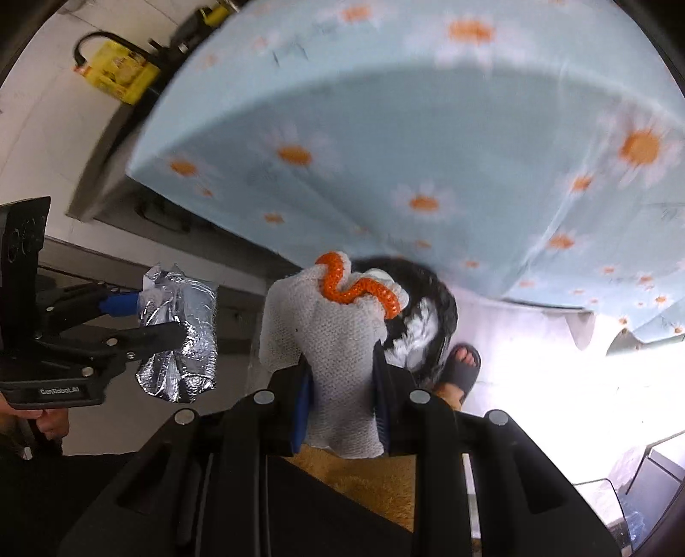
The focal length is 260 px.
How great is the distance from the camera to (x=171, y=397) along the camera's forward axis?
12.9cm

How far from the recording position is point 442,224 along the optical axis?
20.9 centimetres

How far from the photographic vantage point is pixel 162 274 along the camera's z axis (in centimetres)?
16.2

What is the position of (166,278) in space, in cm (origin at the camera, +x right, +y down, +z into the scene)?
(-12.6, -0.4, 16.2)

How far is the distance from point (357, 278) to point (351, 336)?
0.034 meters

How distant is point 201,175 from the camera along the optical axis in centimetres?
18.8

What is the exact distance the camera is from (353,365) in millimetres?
93

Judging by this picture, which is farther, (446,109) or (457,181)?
(457,181)

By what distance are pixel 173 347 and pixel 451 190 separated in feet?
0.663

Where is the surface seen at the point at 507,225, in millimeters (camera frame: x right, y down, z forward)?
(133, -46, 174)

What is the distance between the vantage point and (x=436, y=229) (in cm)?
22.5

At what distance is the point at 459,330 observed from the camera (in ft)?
2.706

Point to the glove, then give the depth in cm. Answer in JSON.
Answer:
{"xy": [338, 360], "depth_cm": 9.4}

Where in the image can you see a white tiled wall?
(39, 129)

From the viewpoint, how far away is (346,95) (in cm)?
9.4

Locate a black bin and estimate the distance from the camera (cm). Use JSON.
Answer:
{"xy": [433, 326], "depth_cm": 39.7}

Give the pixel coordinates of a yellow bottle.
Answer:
[116, 73]

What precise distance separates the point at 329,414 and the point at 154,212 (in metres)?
0.429

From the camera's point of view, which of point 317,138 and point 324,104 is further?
point 317,138

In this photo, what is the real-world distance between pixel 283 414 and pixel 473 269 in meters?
0.314

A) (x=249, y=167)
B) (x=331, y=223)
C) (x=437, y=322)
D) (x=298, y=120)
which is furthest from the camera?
(x=437, y=322)
